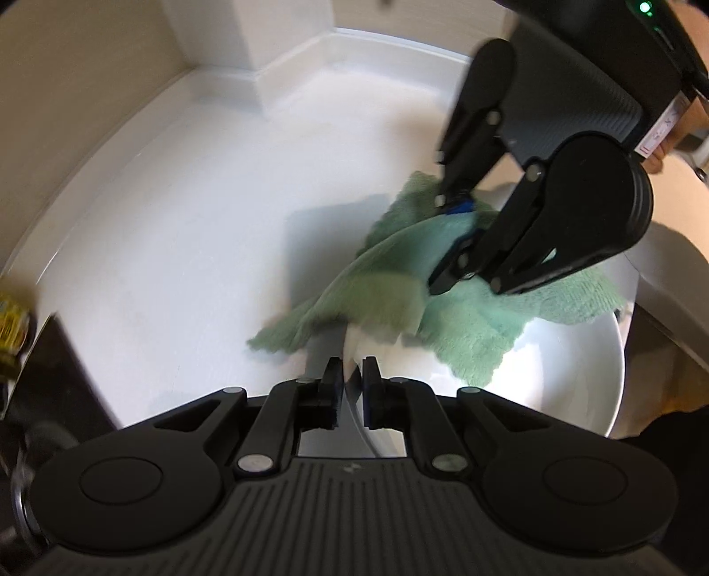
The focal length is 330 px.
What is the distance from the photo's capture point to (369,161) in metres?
0.329

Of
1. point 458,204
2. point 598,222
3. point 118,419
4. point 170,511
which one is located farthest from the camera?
point 118,419

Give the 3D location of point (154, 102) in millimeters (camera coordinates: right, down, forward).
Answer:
(-295, -283, 358)

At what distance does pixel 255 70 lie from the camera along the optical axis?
33.3 cm

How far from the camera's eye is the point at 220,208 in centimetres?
32.3

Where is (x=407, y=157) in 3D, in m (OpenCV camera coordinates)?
(0.055, -0.146, 0.329)

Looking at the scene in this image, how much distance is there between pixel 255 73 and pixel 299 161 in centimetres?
14.7

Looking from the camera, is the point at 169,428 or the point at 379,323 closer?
the point at 169,428

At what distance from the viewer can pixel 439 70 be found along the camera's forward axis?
1.089 feet

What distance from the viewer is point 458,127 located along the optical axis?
5.75 inches

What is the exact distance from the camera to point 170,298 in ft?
0.938

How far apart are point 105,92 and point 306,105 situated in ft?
0.958

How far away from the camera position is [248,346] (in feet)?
0.857

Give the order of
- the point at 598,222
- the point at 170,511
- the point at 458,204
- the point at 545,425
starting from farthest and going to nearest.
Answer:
the point at 458,204
the point at 598,222
the point at 545,425
the point at 170,511

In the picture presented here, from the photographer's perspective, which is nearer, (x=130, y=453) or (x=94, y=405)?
(x=130, y=453)

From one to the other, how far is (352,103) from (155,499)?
0.437m

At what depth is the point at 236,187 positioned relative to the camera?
1.089ft

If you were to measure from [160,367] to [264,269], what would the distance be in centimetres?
13.5

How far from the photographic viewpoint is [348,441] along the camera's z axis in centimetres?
22.6

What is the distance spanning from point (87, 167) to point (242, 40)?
273 millimetres

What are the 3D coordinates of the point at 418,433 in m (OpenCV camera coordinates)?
(0.015, 0.033, 0.073)

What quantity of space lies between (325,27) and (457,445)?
20.63 inches

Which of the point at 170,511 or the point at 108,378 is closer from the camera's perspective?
the point at 170,511
